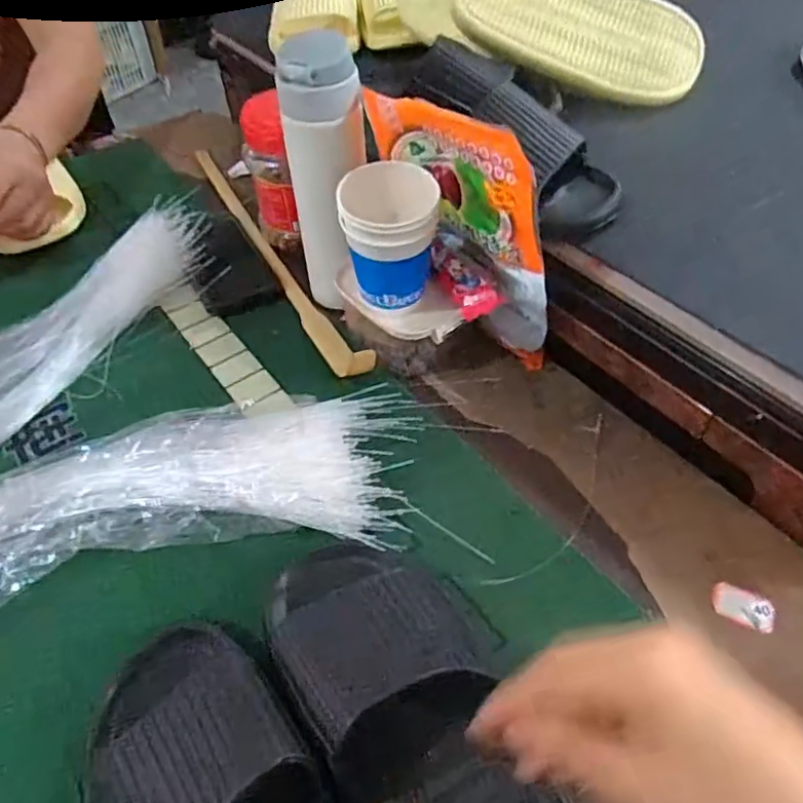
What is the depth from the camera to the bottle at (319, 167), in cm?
52.1
